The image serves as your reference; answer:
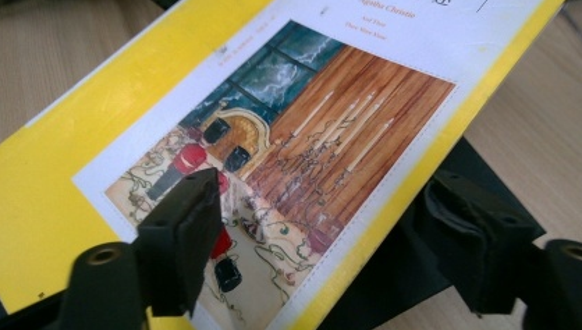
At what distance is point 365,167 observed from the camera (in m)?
0.111

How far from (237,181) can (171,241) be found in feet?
0.181

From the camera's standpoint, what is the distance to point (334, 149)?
118 millimetres

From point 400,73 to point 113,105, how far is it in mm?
132

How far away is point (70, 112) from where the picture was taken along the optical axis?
14.0 centimetres

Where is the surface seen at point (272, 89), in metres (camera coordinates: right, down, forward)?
(-0.008, -0.034, 0.137)

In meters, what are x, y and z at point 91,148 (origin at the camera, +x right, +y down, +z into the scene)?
(-0.091, -0.008, 0.138)

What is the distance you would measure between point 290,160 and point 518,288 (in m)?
0.080

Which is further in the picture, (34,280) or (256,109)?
(256,109)

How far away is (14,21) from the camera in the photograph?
0.816 ft

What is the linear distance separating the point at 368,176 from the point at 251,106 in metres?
0.061

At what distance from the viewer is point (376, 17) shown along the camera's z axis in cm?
14.2

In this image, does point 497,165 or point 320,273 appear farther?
point 497,165

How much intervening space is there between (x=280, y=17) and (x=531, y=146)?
0.488ft

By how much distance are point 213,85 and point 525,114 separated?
168 mm

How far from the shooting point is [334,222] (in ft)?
0.349

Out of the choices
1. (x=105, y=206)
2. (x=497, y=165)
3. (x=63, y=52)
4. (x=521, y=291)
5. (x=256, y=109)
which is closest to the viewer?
(x=521, y=291)

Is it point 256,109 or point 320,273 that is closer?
point 320,273

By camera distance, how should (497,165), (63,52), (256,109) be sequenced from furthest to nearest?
(63,52) > (497,165) > (256,109)

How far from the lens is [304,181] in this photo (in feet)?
0.379

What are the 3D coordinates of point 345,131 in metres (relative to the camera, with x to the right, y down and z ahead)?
(0.022, -0.013, 0.120)

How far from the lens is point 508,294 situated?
0.066 metres

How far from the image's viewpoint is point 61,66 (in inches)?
8.75
